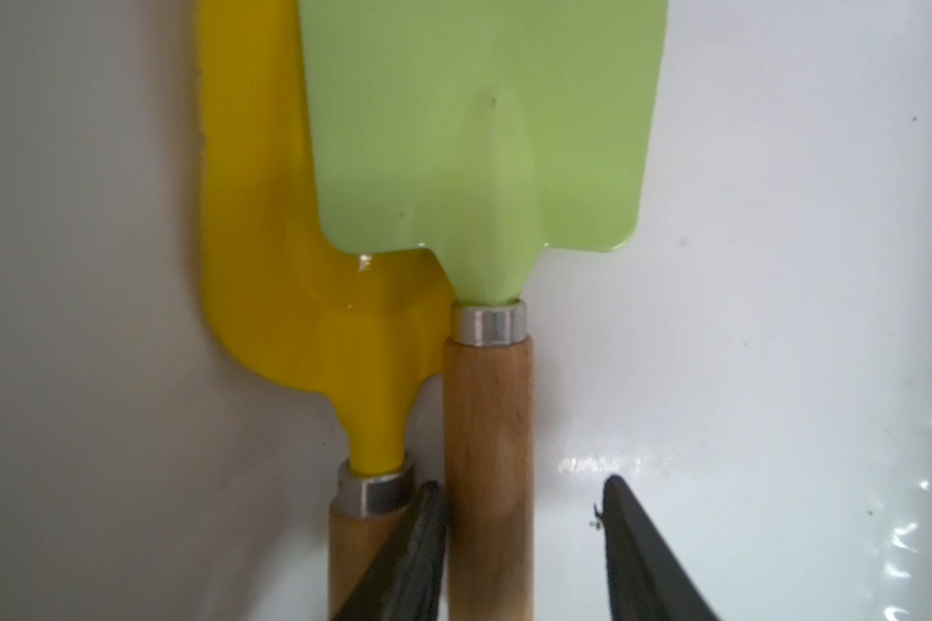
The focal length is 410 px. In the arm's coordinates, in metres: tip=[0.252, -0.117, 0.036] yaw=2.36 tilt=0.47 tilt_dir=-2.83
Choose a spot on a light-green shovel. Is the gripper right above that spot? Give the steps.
Light-green shovel: pixel (482, 84)
Where the gripper would land: (524, 496)
Offset right in the picture ~ -0.010 m
Offset up in the picture ~ 0.085 m
Picture right, in the arm's axes = (cos(yaw), sin(yaw)) = (cos(2.36), sin(2.36)) = (-0.710, 0.704)
Picture up, in the arm's axes = (-sin(yaw), cos(yaw)) = (-0.704, -0.710)
Move = offset right * picture right + offset up * picture up = -0.010 * (-0.710, 0.704) + 0.085 * (-0.704, -0.710) = (-0.053, -0.067) m
Target = tip + move = (0.252, -0.117) + (-0.053, -0.067) = (0.199, -0.184) m
Distance to move = sqrt((-0.053)**2 + (-0.067)**2) = 0.085 m
Lined up (within 0.02 m)? 0.085 >= 0.02, so no
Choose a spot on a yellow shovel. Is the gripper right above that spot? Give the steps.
Yellow shovel: pixel (249, 210)
Where the gripper would land: (524, 496)
Offset right in the picture ~ -0.056 m
Offset up in the picture ~ 0.062 m
Picture right, in the arm's axes = (cos(yaw), sin(yaw)) = (cos(2.36), sin(2.36)) = (-0.710, 0.704)
Picture up, in the arm's axes = (-sin(yaw), cos(yaw)) = (-0.704, -0.710)
Move = offset right * picture right + offset up * picture up = -0.056 * (-0.710, 0.704) + 0.062 * (-0.704, -0.710) = (-0.004, -0.083) m
Target = tip + move = (0.252, -0.117) + (-0.004, -0.083) = (0.248, -0.200) m
Distance to move = sqrt((-0.004)**2 + (-0.083)**2) = 0.083 m
Lined up (within 0.02 m)? 0.083 >= 0.02, so no
